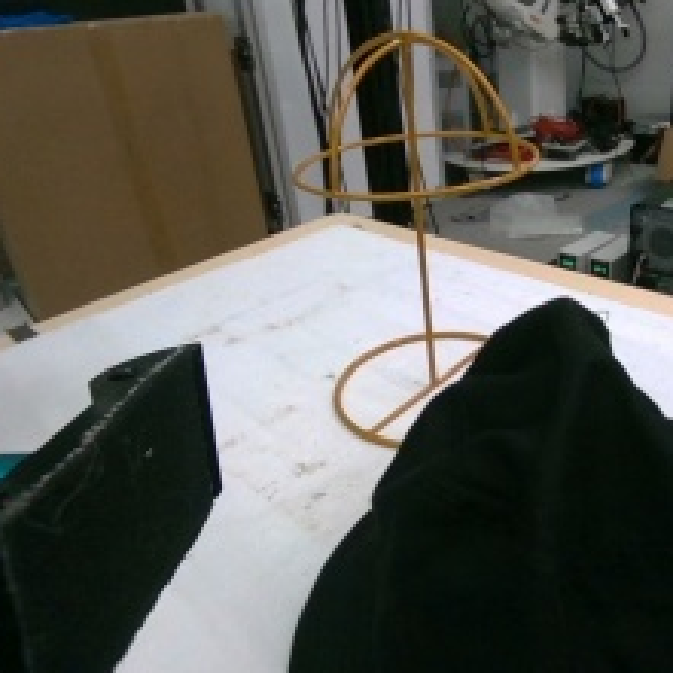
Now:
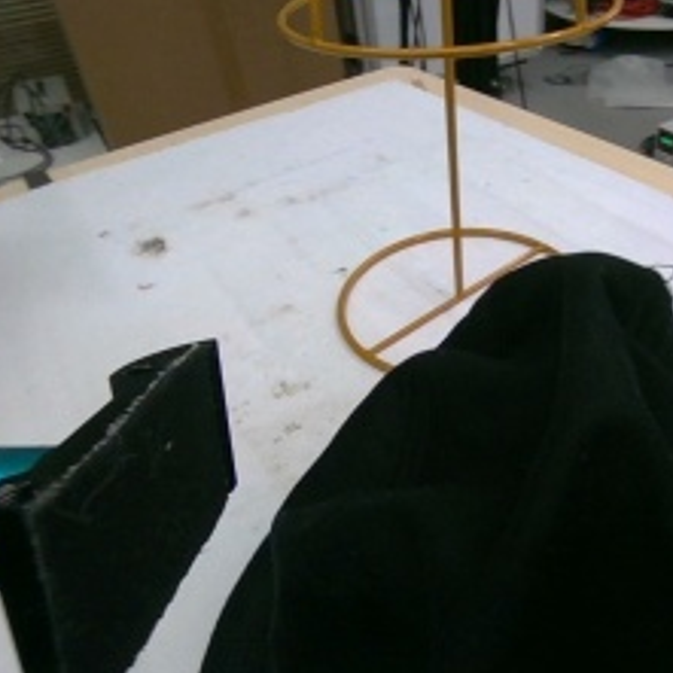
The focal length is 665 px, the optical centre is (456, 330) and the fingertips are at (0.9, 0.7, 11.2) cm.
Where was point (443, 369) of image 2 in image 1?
[472, 385]
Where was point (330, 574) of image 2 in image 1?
[439, 492]
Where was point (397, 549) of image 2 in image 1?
[484, 461]
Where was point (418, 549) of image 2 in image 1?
[498, 456]
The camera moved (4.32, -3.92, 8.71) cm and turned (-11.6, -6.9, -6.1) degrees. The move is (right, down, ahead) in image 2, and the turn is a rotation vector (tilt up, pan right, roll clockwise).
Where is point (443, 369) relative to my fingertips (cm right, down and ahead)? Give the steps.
In image 1: (472, 385)
Lens distortion: small
Without the rotation = (472, 385) rotated by (11.6, 6.9, 6.1) degrees = (554, 256)
Disparity in y = 256 - 369 = -113 px
Pixels from centre = 256 - 330 = -74 px
Depth = (focal length * move down - pixels from centre * move ahead) / disparity = (665 * (-3.92) - (-74) * 8.71) / (-113) = (-2606.8 - (-644.54)) / (-113) = -1962.26 / (-113) = 17.4 cm
Right of the camera = (x - centre x) * depth / focal length = (443 - 456) * 17.4 / 665 = -0.3 cm
Down from the camera = (y - centre y) * depth / focal length = (369 - 330) * 17.4 / 665 = 1.0 cm
From the fingertips = (right, down, depth) - fingertips = (-0.3, 1.0, 17.4) - (0.9, 0.7, 11.2) = (-1.2, 0.3, 6.2) cm
Would the fingertips close on that exact spot? no
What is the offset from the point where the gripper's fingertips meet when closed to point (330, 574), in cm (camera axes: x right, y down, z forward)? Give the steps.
In image 1: (439, 492)
Lens distortion: small
Without the rotation = (439, 492) rotated by (11.6, 6.9, 6.1) degrees = (509, 356)
Disparity in y = 356 - 574 = -218 px
Pixels from centre = 356 - 330 = 26 px
Depth = (focal length * move down - pixels from centre * move ahead) / disparity = (665 * (-3.92) - 26 * 8.71) / (-218) = (-2606.8 - 226.46) / (-218) = -2833.26 / (-218) = 13.0 cm
Right of the camera = (x - centre x) * depth / focal length = (330 - 456) * 13.0 / 665 = -2.5 cm
Down from the camera = (y - centre y) * depth / focal length = (574 - 330) * 13.0 / 665 = 4.8 cm
From the fingertips = (right, down, depth) - fingertips = (-2.5, 4.8, 13.0) - (0.9, 0.7, 11.2) = (-3.4, 4.1, 1.8) cm
Would the fingertips close on that exact spot? no
